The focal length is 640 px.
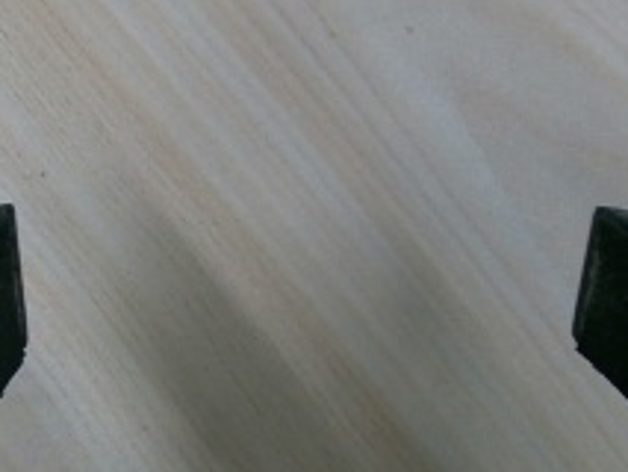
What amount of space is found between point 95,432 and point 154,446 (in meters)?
0.012

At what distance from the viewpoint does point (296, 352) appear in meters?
0.129

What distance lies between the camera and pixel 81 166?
12.6 cm

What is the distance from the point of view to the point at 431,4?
0.443ft

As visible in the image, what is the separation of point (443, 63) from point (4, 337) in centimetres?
9.9

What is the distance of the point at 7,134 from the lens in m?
0.124

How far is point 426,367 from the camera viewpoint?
0.132 m

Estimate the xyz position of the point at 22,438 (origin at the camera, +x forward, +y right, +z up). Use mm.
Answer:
(122, -57, -40)

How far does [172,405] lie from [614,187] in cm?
10.0

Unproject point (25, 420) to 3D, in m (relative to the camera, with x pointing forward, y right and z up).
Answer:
(0.123, -0.057, -0.036)

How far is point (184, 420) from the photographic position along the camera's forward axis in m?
0.126

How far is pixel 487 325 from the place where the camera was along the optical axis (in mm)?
134

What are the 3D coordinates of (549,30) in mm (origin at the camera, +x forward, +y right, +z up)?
(138, 49, 43)

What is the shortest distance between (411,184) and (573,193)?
0.109 feet

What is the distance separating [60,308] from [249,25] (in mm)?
70

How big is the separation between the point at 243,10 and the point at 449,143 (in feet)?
0.167

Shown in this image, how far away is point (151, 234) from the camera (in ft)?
0.416

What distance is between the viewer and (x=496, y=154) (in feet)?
0.444
